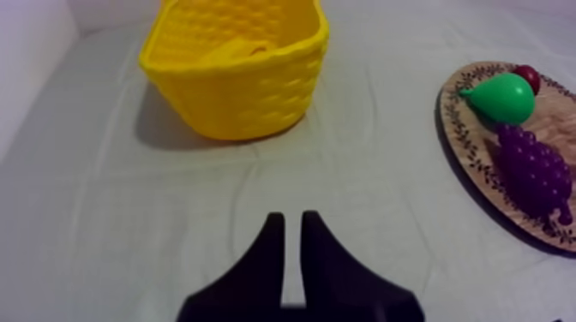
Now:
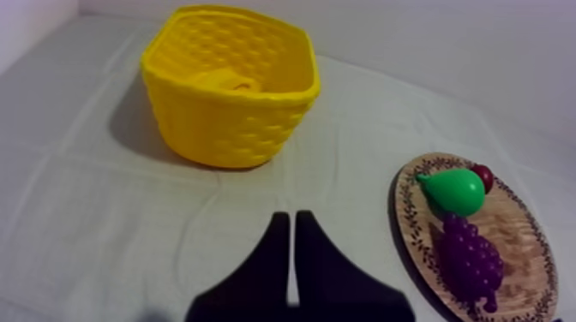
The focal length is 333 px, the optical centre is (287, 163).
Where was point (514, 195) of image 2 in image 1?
[565, 90]
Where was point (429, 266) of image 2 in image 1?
[494, 186]
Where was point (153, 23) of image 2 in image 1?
[153, 20]
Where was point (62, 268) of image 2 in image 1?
[122, 285]
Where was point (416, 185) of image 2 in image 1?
[461, 102]
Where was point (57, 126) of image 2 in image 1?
[86, 150]
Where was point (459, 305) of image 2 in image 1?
[533, 222]
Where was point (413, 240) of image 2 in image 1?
[471, 161]
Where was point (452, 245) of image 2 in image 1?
[512, 158]
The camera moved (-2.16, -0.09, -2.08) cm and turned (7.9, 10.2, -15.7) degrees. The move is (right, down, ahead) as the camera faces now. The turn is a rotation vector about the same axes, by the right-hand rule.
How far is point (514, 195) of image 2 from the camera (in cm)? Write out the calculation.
Match in image 1: (565, 90)
Lens distortion: too large to triangulate
Estimated depth: about 50.3 cm
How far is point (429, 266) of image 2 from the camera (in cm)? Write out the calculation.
Match in image 1: (494, 186)
Lens distortion: too large to triangulate
Estimated depth: about 34.0 cm
